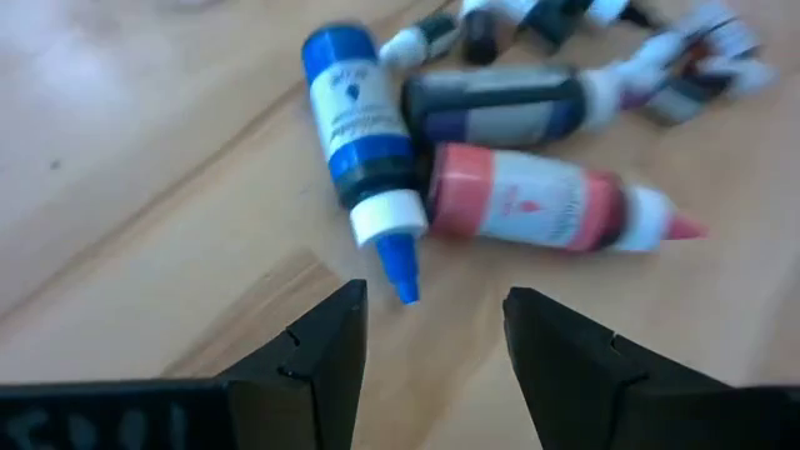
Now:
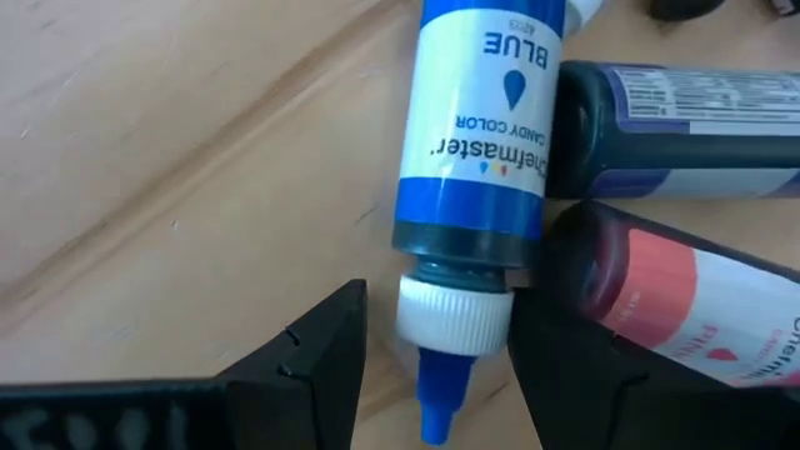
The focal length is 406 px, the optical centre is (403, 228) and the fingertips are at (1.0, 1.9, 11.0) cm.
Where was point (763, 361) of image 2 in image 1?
[560, 207]
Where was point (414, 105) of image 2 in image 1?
[319, 124]
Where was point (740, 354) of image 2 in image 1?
[541, 205]
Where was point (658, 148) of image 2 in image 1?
[453, 101]
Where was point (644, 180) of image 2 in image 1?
[458, 124]
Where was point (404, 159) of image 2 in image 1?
[324, 151]
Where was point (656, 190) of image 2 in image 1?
[468, 128]
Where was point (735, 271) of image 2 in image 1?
[518, 157]
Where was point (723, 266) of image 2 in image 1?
[510, 157]
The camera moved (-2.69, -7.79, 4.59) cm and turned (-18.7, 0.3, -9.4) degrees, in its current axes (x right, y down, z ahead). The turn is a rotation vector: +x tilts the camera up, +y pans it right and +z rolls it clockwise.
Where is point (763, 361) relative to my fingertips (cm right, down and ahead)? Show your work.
Match in image 1: (560, 207)
Lens distortion: small
Without the rotation = (560, 207) rotated by (18.7, -0.3, 9.4) degrees = (580, 96)
Shift in y = 96 − 361 = -265 px
Pixels from centre = 96 − 228 = -132 px
Depth = (focal length × move down − pixels from centre × move ahead) ÷ shift = (406 × (-7.79) − (-132) × 4.59) ÷ (-265) = (-3162.74 − (-605.88)) ÷ (-265) = -2556.86 ÷ (-265) = 9.6 cm
Right of the camera = (x − centre x) × depth ÷ focal length = (763 − 403) × 9.6 ÷ 406 = 8.5 cm
Down from the camera = (y − centre y) × depth ÷ focal length = (361 − 228) × 9.6 ÷ 406 = 3.1 cm
Offset = (right, down, depth) − fingertips = (8.5, 3.1, 9.6) − (1.0, 1.9, 11.0) = (7.5, 1.2, -1.4) cm
Between the fingers? no
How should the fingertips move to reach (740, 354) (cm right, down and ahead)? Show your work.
Match in image 1: (541, 205)
Lens distortion: small
Without the rotation = (541, 205) rotated by (18.7, -0.3, 9.4) degrees = (561, 91)
Shift in y = 91 − 354 = -263 px
Pixels from centre = 91 − 228 = -137 px
Depth = (focal length × move down − pixels from centre × move ahead) ÷ shift = (406 × (-7.79) − (-137) × 4.59) ÷ (-263) = (-3162.74 − (-628.83)) ÷ (-263) = -2533.91 ÷ (-263) = 9.6 cm
Right of the camera = (x − centre x) × depth ÷ focal length = (740 − 403) × 9.6 ÷ 406 = 8.0 cm
Down from the camera = (y − centre y) × depth ÷ focal length = (354 − 228) × 9.6 ÷ 406 = 3.0 cm
Offset = (right, down, depth) − fingertips = (8.0, 3.0, 9.6) − (1.0, 1.9, 11.0) = (7.0, 1.1, -1.4) cm
Between the fingers? no
